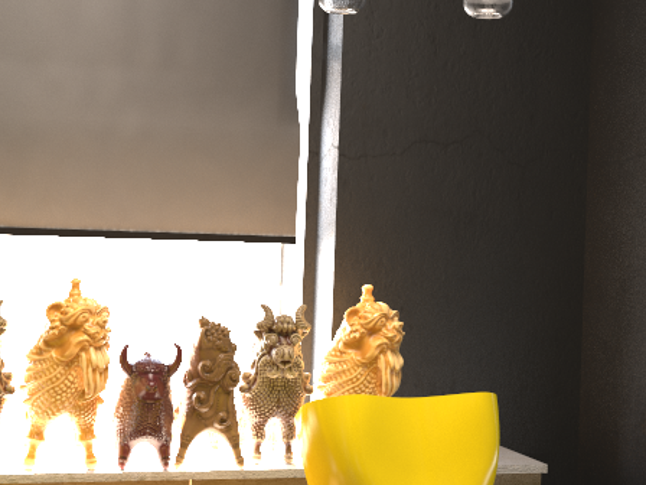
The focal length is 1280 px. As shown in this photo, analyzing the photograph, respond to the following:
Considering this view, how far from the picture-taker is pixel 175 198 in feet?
16.5

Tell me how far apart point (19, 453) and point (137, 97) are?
1437 mm

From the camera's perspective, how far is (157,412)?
4.32 metres

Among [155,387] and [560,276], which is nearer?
[155,387]

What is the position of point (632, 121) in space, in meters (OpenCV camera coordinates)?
(1.21, -0.48, 5.14)

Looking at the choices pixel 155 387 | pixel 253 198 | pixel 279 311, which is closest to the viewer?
pixel 155 387

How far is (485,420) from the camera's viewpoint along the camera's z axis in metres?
4.09

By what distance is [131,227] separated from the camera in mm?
4966

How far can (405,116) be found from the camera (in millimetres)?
5125

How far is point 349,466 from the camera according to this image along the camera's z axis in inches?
153

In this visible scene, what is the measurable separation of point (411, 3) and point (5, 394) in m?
2.22

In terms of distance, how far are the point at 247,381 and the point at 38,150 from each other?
3.95ft

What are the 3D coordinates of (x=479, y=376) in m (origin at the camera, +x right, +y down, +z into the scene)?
(0.63, 0.54, 5.28)

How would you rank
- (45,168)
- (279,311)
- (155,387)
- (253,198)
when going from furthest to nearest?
1. (279,311)
2. (253,198)
3. (45,168)
4. (155,387)

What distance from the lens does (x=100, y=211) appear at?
4.92m

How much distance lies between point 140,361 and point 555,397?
1.91 meters

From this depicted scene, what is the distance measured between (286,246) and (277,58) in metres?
0.81

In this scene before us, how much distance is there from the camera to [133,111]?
16.2 ft

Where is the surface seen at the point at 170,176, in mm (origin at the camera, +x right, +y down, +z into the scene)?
(-601, -259, 5008)

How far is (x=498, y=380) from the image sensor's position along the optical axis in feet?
17.4

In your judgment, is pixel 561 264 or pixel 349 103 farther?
pixel 561 264

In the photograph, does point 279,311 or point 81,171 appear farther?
point 279,311

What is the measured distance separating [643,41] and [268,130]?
150 cm
